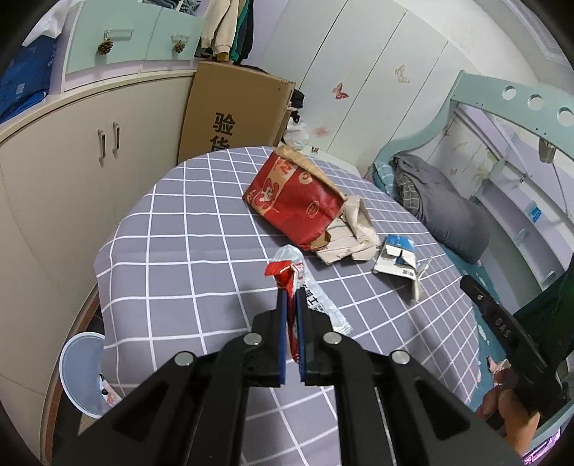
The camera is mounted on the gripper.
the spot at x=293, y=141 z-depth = 138.5 cm.
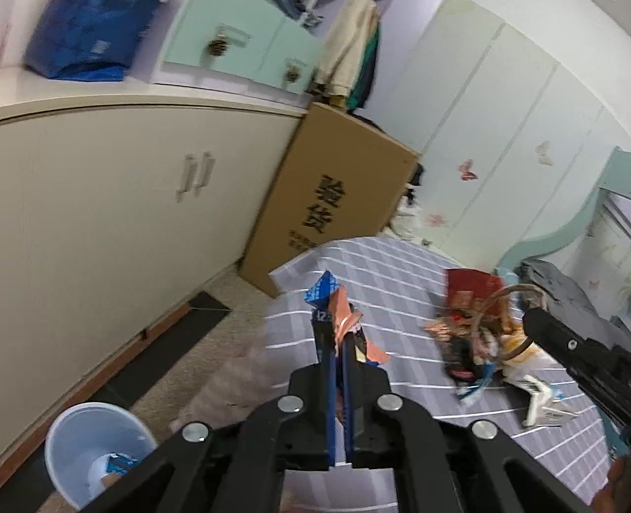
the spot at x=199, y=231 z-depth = 90.0 cm.
